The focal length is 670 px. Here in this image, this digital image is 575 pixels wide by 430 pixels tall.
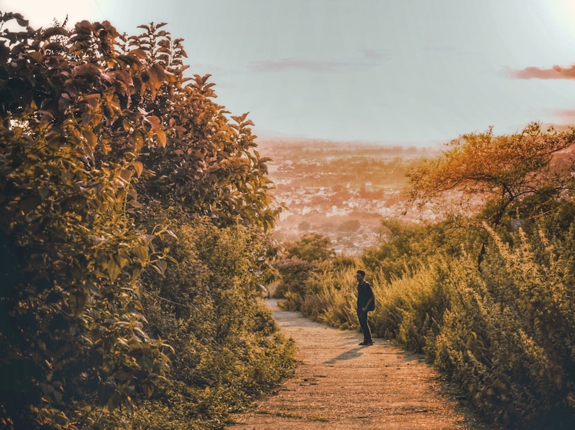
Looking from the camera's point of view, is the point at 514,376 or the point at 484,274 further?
the point at 484,274

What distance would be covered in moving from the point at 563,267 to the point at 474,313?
194 cm

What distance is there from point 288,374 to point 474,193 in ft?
23.3

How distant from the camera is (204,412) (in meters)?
6.87

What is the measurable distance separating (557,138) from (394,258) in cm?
952

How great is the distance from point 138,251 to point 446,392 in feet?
16.7

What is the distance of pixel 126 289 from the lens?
484 cm

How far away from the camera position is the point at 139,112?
565cm

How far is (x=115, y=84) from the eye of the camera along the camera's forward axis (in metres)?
5.08

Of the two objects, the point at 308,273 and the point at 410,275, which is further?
the point at 308,273

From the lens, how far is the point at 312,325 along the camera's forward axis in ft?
70.2

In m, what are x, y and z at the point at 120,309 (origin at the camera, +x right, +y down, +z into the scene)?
(-1.23, 0.70, 4.95)

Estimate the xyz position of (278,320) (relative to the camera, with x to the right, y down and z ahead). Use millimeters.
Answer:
(-311, 3798, 24020)

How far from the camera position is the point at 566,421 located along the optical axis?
547cm

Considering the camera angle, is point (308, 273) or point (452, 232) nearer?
point (452, 232)

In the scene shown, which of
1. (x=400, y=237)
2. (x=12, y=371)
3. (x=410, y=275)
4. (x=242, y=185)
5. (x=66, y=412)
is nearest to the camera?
(x=12, y=371)

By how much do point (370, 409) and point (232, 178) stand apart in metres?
3.82

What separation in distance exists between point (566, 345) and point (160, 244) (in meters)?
4.35

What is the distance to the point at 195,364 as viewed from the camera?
7.67 m

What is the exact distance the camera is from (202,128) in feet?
30.2

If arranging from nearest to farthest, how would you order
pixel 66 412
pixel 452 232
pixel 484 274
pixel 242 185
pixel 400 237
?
pixel 66 412, pixel 484 274, pixel 242 185, pixel 452 232, pixel 400 237

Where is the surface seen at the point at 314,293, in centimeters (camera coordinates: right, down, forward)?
(104, 307, 2597)

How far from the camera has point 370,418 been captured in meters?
6.79
